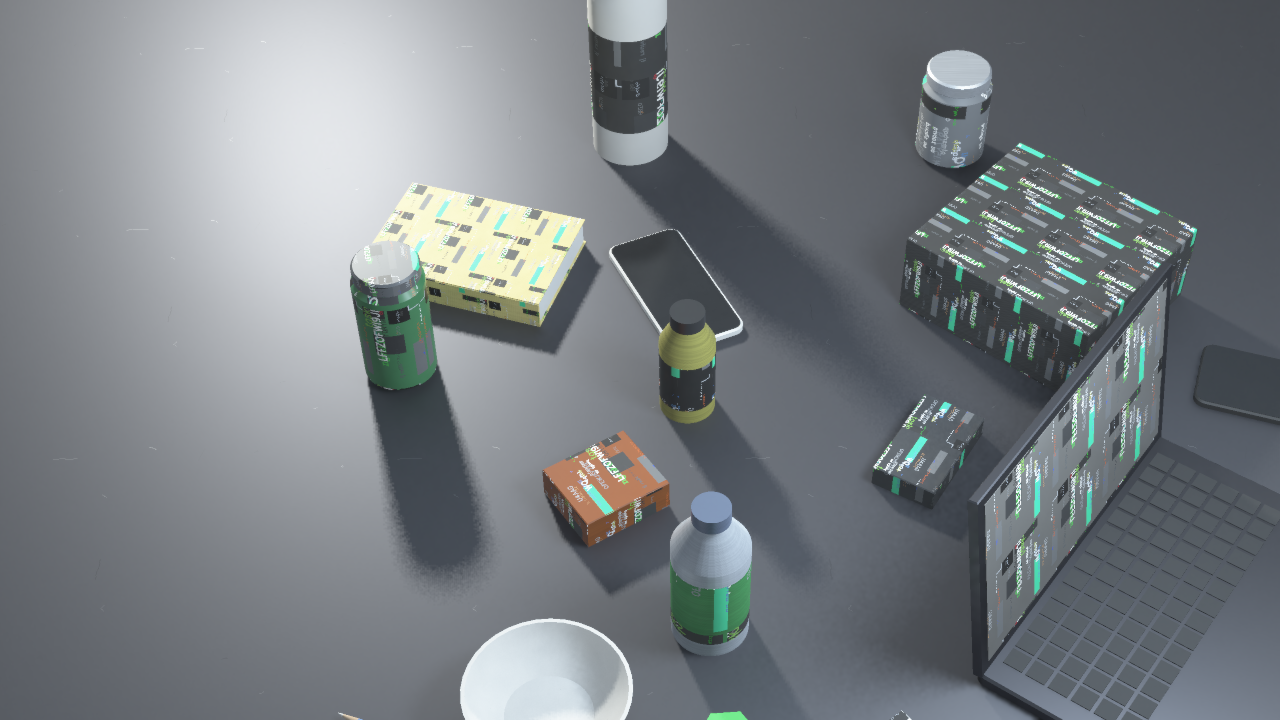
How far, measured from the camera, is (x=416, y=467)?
1.530 meters

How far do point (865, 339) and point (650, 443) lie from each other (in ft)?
0.757

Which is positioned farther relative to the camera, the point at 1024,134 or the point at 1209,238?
the point at 1024,134

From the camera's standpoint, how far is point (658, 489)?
1471mm

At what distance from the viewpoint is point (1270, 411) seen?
5.072ft

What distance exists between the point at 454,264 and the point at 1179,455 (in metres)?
0.666

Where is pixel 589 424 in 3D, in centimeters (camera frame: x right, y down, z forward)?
(-4.4, 5.6, 156.1)

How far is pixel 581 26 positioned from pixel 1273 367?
0.825m

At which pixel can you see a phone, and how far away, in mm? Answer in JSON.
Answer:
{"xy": [671, 279], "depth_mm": 1676}

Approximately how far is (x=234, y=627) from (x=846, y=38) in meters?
0.946

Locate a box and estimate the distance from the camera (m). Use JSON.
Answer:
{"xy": [1039, 262], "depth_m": 1.575}

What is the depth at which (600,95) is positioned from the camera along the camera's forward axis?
1.759m

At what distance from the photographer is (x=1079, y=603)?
1.402m

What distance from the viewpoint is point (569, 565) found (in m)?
1.453

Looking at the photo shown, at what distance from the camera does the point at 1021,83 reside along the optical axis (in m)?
1.889

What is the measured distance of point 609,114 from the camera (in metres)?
1.767

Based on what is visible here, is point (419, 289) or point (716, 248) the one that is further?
point (716, 248)

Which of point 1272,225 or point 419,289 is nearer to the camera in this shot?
point 419,289

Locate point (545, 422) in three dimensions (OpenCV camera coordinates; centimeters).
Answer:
(-8.2, 5.4, 156.3)
